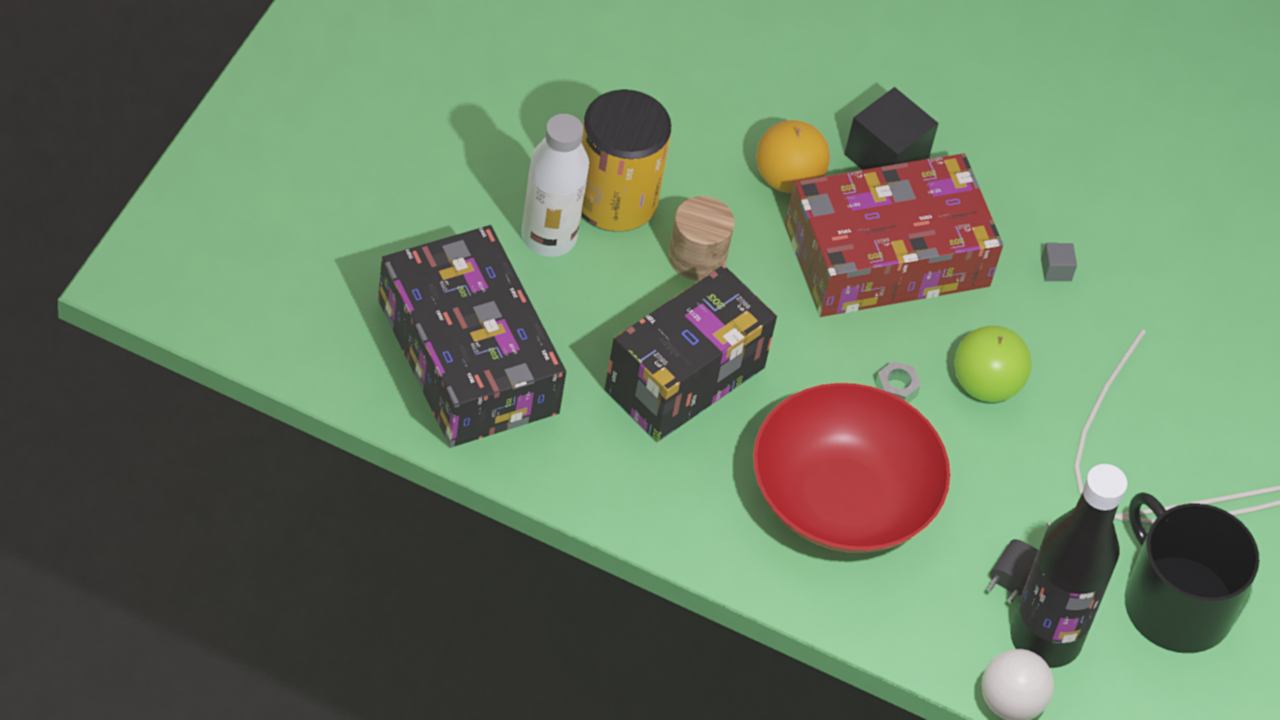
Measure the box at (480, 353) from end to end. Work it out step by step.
Physical size ≈ 17.0 cm
Opposite edges: (427, 243), (516, 426)
Size in pixels = sqrt((516 - 427)^2 + (426 - 243)^2) = 203 px
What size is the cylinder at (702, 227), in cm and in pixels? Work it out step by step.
Physical size ≈ 7.1 cm
Opposite edges: (692, 279), (709, 197)
Size in pixels = sqrt((709 - 692)^2 + (279 - 197)^2) = 84 px
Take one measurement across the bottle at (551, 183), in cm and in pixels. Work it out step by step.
Physical size ≈ 4.6 cm
Opposite edges: (528, 180), (584, 189)
Size in pixels = sqrt((584 - 528)^2 + (189 - 180)^2) = 57 px
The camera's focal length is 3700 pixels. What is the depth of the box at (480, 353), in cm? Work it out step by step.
Distance = focal length * physical size / size in pixels = 3700 * 17.0 / 203 = 309.9 cm
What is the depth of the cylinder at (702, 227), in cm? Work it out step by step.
Distance = focal length * physical size / size in pixels = 3700 * 7.1 / 84 = 312.7 cm
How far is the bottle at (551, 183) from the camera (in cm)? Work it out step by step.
Distance = focal length * physical size / size in pixels = 3700 * 4.6 / 57 = 298.6 cm
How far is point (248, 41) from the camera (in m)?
3.243
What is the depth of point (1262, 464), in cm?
310.2
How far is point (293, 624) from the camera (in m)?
3.656
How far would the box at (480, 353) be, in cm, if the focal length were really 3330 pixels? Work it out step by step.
Distance = focal length * physical size / size in pixels = 3330 * 17.0 / 203 = 278.9 cm
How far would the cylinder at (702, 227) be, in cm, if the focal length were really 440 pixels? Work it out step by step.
Distance = focal length * physical size / size in pixels = 440 * 7.1 / 84 = 37.2 cm
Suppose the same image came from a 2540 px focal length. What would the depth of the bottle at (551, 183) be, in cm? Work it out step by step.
Distance = focal length * physical size / size in pixels = 2540 * 4.6 / 57 = 205.0 cm
